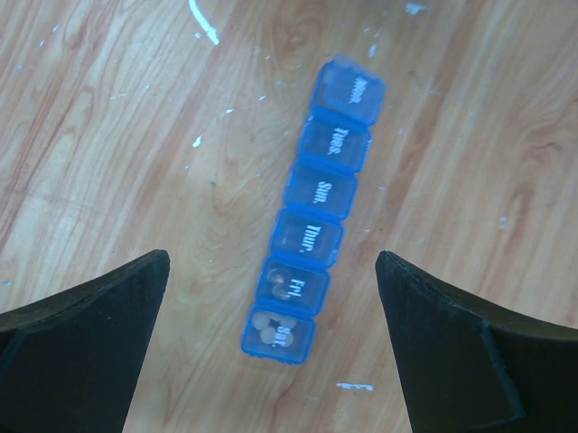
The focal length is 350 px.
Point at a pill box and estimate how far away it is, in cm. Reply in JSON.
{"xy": [280, 336], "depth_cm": 19.5}
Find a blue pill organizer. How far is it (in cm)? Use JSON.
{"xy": [334, 146], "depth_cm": 19.7}
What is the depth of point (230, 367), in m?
0.214
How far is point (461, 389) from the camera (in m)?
0.079
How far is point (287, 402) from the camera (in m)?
0.223
